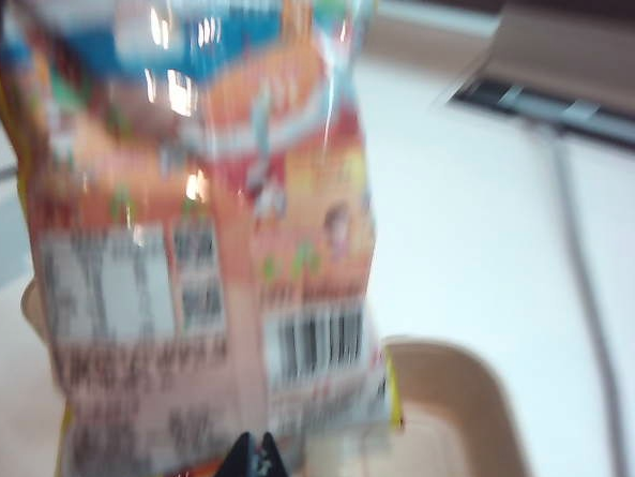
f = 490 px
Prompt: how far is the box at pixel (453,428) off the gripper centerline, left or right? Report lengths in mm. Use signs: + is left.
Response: -97

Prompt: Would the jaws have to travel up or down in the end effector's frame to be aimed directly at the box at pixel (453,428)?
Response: down

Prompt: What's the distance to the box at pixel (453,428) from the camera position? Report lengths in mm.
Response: 287

